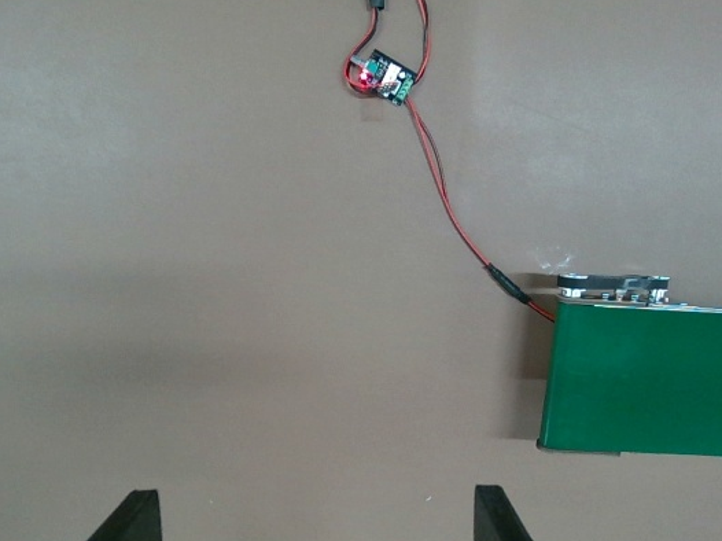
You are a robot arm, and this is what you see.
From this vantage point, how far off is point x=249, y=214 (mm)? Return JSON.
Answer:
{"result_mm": 552}
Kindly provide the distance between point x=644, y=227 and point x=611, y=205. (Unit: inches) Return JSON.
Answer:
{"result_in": 1.7}
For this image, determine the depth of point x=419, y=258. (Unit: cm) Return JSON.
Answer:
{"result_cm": 56.3}
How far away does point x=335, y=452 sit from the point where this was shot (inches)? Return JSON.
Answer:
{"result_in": 23.3}
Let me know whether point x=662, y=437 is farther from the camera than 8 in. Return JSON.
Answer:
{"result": true}
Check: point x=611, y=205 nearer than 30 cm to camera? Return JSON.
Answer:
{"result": false}
